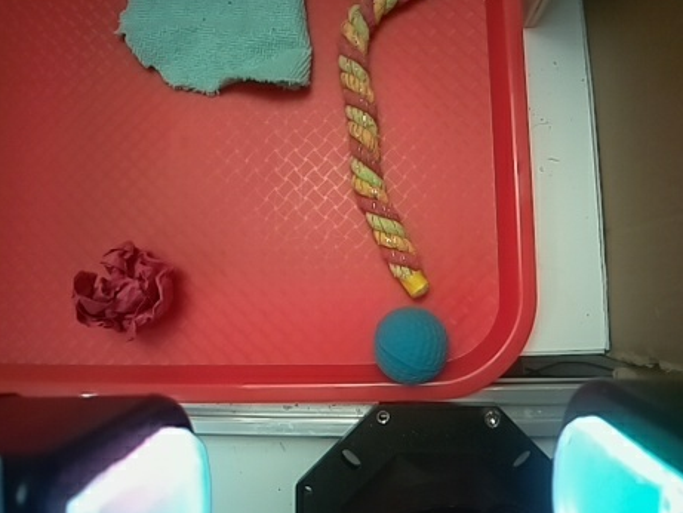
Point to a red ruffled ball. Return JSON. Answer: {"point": [125, 289]}
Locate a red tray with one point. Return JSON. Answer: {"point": [3, 363]}
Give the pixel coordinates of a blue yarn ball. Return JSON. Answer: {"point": [411, 343]}
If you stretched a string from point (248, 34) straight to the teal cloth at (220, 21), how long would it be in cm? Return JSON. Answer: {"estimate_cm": 2.1}
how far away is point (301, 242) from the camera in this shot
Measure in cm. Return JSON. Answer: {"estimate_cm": 28.6}
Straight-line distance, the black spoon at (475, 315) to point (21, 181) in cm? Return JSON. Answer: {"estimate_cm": null}
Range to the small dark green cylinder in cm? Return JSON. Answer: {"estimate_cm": null}
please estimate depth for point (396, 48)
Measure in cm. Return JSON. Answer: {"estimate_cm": 29.4}
